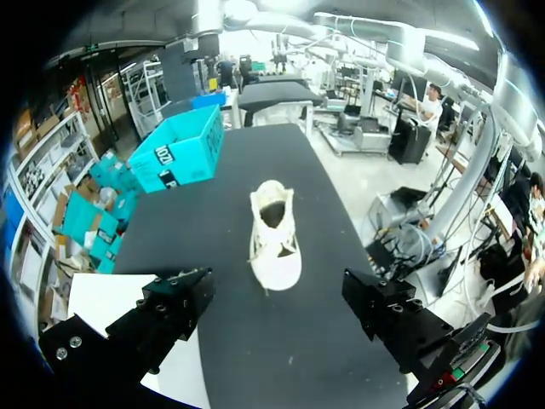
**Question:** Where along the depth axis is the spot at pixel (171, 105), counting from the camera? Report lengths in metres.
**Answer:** Around 1.292 metres

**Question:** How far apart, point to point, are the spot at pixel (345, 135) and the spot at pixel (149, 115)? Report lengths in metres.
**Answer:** Around 3.641 metres

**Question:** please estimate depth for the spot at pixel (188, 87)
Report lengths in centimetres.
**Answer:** Around 124.9 centimetres

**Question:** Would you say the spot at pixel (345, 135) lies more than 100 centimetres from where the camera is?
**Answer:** Yep

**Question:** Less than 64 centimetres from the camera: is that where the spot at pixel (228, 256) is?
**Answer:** Yep

